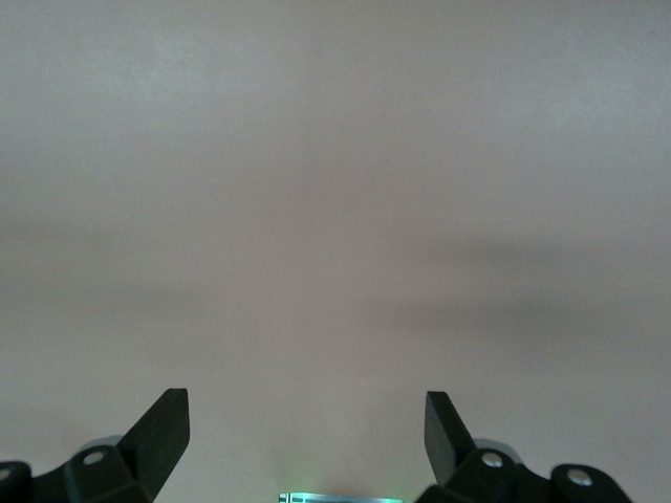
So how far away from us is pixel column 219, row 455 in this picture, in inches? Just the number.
24.0

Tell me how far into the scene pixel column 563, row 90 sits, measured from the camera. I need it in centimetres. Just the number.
46.4

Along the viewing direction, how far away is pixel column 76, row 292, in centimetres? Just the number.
54.3

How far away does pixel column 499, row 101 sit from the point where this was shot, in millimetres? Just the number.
469

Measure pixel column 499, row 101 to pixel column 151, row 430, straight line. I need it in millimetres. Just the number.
483

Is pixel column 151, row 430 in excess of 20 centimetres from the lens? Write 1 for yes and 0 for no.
0

